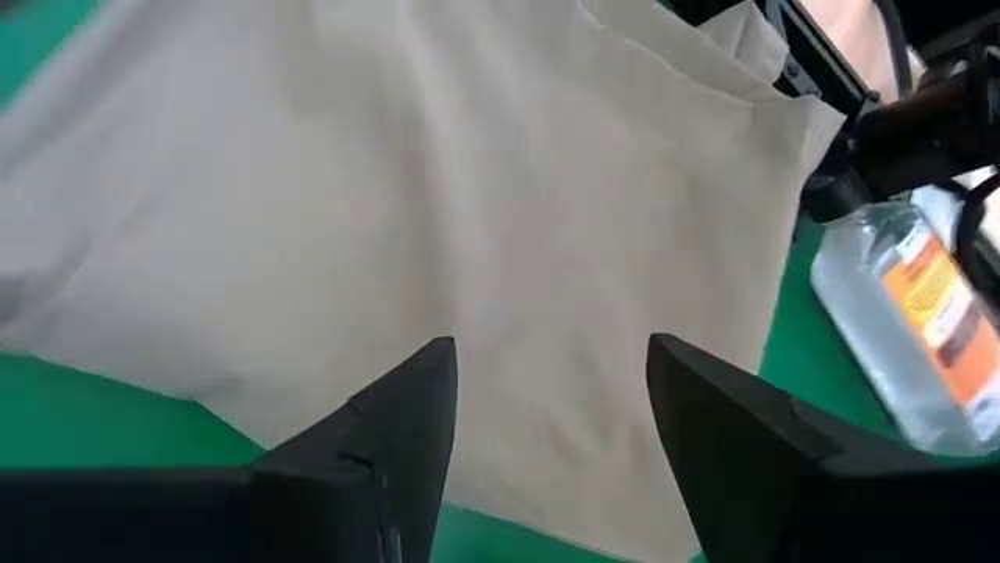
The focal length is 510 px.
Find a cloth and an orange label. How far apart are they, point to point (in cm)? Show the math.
Cloth: at (324, 180), depth ≈ 20.3 cm
Orange label: at (932, 294), depth ≈ 29.9 cm
Difference across the image ≈ 33.4 cm
Depth difference = 29.9 − 20.3 = 9.6 cm
Distance = √(difference across the image² + depth difference²) = √(33.4² + 9.6²) = 34.8 cm
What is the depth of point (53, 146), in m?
0.169
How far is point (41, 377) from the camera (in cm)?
16.7
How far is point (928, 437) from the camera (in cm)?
31.7
